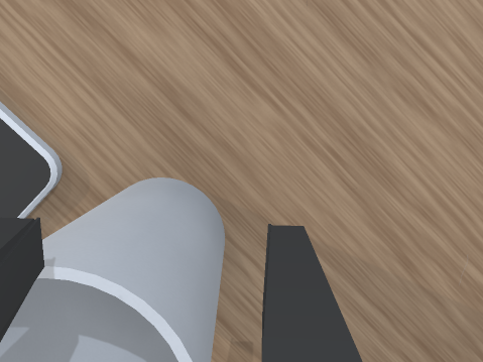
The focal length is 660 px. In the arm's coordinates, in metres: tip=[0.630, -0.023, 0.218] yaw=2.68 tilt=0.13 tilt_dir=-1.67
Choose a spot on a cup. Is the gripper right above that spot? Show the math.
Cup: at (135, 263)
Where the gripper would land: (235, 122)
Gap right in the picture ≈ -0.013 m
Gap up in the picture ≈ -0.017 m
Picture right, in the arm's axes = (cos(yaw), sin(yaw)) = (cos(2.68), sin(2.68)) = (-0.895, 0.445)
Picture up, in the arm's axes = (-sin(yaw), cos(yaw)) = (-0.445, -0.895)
Move = gap right × picture right + gap up × picture up = -0.013 × (-0.895, 0.445) + (-0.017) × (-0.445, -0.895) = (0.019, 0.009) m
New position = tip + move = (0.630, -0.023) + (0.019, 0.009) = (0.649, -0.014) m
Length of the move = √(0.019² + 0.009²) = 0.021 m
Lined up (within 0.02 m)? 0.021 ≥ 0.02, so no
